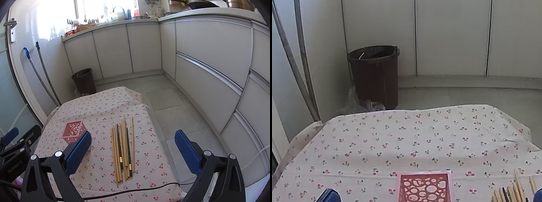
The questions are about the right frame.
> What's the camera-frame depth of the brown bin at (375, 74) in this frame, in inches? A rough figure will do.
41 inches
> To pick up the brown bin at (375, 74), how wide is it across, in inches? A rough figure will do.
9 inches
